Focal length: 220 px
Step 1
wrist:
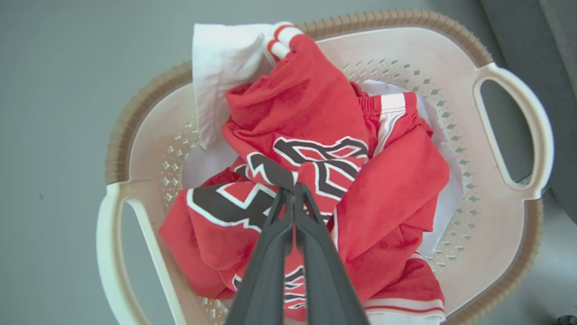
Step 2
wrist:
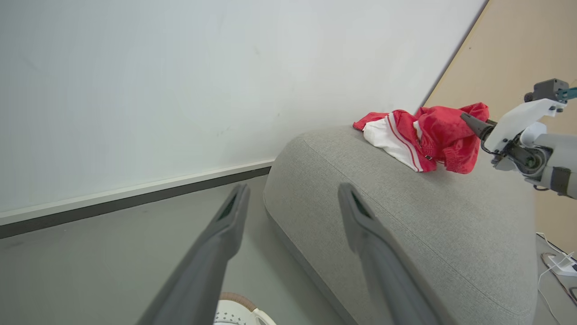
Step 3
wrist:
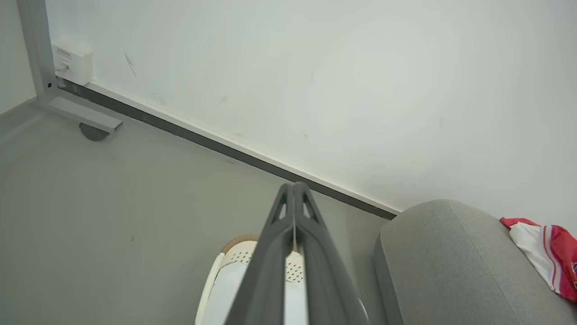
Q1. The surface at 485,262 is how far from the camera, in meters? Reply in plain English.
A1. Roughly 0.437 metres.

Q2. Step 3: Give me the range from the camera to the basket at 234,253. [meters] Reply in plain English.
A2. About 0.432 metres.

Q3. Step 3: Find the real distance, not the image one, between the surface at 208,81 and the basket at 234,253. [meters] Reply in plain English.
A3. They're about 0.472 metres apart.

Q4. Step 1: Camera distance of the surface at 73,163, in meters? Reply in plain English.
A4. Estimated at 0.261 metres.

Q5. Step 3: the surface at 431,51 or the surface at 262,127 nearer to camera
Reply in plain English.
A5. The surface at 431,51, by the look of it.

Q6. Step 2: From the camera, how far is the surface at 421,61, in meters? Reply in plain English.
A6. 1.101 metres, roughly.

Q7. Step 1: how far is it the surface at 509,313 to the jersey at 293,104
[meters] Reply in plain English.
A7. Estimated: 0.478 metres.

